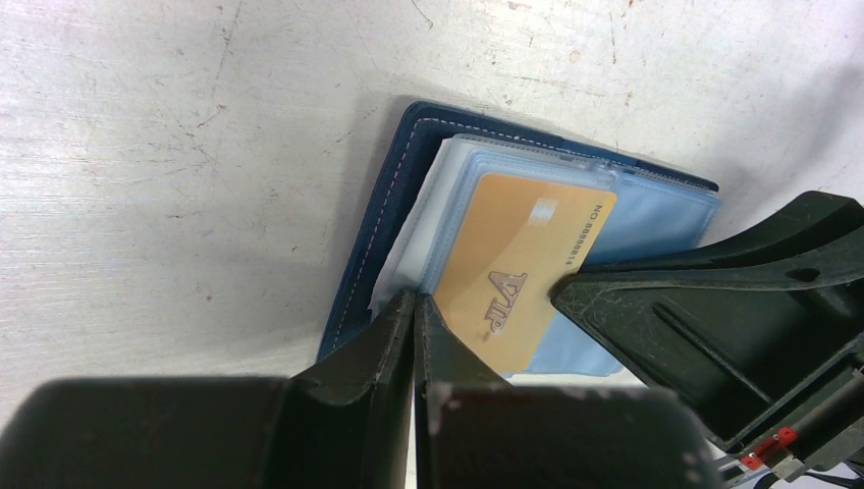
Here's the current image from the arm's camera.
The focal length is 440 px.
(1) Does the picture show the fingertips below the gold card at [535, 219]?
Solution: Yes.
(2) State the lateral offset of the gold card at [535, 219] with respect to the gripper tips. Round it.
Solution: Maybe 0.04 m right.
